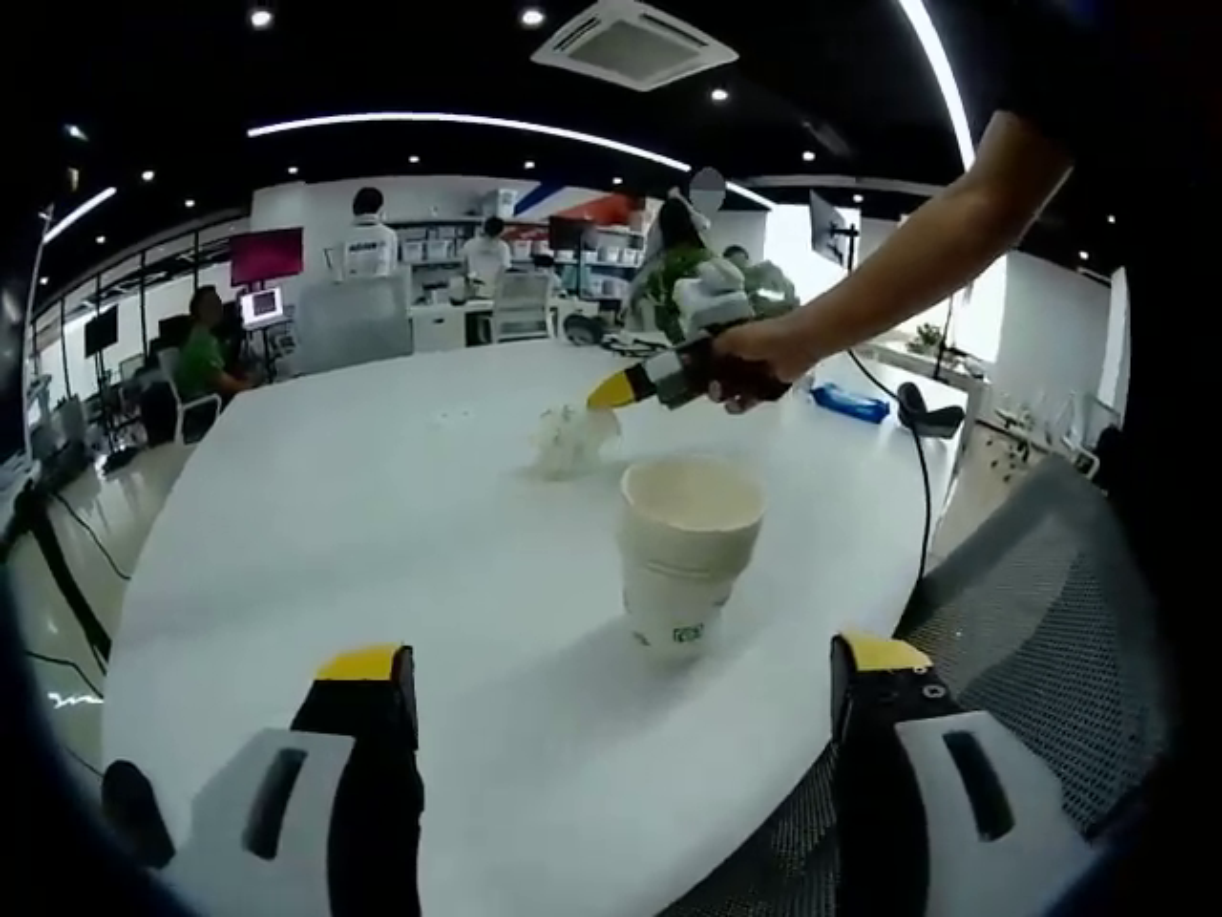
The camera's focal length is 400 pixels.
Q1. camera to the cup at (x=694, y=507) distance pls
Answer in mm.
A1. 223 millimeters

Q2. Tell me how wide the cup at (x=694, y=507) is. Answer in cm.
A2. 6.0 centimeters

